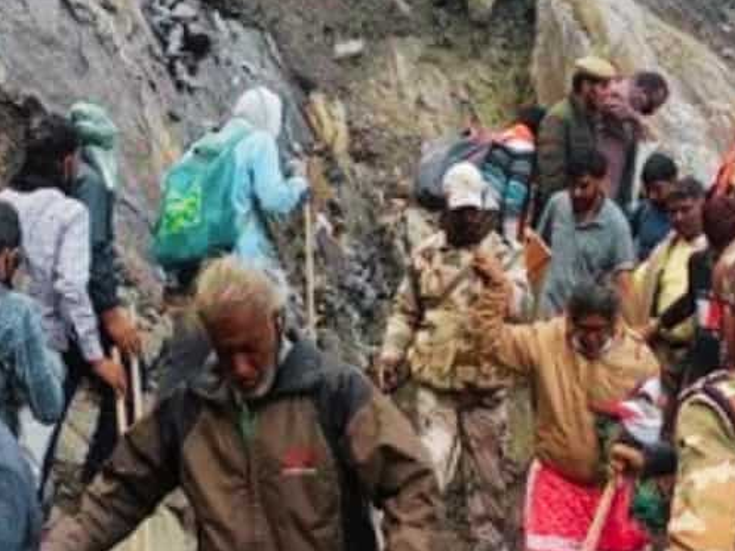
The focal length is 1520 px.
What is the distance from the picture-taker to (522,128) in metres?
10.7

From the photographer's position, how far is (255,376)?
14.1 ft

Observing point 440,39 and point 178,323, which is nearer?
point 178,323

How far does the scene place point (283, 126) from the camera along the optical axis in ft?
42.2

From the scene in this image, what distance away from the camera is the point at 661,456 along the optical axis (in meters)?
4.46

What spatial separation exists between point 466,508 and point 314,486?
201 inches

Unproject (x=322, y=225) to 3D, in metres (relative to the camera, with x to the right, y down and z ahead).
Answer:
(-0.37, -0.41, 12.54)

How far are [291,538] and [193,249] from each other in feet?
12.0

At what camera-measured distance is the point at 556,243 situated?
8411 millimetres

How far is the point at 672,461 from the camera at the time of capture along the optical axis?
175 inches

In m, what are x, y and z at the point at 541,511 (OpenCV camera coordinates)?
(0.80, 1.09, 7.02)

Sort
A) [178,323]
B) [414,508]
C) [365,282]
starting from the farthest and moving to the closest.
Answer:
[365,282] > [178,323] > [414,508]

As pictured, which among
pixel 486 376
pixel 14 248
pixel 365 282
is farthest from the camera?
pixel 365 282

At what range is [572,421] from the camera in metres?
6.86

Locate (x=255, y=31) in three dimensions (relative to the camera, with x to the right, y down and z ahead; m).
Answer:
(-1.02, -2.23, 13.86)

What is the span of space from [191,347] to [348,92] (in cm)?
921

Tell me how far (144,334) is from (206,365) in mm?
5027

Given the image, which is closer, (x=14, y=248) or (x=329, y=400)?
(x=329, y=400)

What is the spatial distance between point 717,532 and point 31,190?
12.9ft

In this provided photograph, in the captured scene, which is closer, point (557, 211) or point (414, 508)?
point (414, 508)

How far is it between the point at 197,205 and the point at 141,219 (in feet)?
8.68

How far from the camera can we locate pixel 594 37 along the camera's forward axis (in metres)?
15.4

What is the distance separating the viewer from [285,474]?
4323 millimetres
